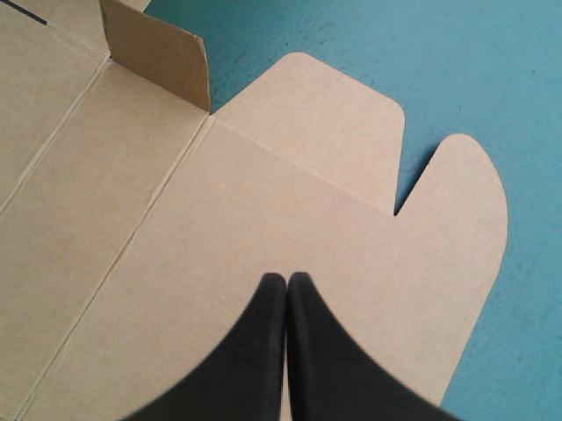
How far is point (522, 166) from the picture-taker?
0.403 meters

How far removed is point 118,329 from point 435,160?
304 millimetres

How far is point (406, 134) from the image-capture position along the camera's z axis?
15.64 inches

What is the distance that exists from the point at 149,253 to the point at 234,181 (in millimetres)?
90

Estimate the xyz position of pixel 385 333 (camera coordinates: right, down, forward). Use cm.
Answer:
(8.7, 11.9, 36.1)

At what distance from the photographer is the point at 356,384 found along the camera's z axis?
6.9 cm

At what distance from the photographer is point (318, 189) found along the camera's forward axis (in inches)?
14.90

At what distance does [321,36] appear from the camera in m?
0.407

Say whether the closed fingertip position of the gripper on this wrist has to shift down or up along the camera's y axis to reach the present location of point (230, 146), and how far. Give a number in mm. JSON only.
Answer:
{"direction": "up", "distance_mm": 70}

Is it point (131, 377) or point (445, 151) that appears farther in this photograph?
point (445, 151)

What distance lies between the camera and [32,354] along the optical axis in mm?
329

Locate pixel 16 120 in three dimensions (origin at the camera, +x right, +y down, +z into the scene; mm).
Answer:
(-216, -57, 358)

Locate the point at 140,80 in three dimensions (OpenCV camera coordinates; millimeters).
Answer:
(-121, -95, 377)

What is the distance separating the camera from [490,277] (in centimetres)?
38.0

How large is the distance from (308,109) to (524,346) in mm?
277

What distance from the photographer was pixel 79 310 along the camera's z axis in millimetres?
338

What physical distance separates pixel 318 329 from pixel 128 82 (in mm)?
342

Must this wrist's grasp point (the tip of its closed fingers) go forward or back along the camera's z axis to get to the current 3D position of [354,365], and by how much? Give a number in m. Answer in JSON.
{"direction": "back", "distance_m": 0.047}

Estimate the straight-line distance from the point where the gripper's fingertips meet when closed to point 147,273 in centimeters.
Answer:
25.3

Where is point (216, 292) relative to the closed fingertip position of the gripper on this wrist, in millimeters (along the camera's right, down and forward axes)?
(-53, 51, 230)

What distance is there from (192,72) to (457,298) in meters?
0.288

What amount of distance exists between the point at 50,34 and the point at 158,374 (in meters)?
0.297

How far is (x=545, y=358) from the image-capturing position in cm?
37.3
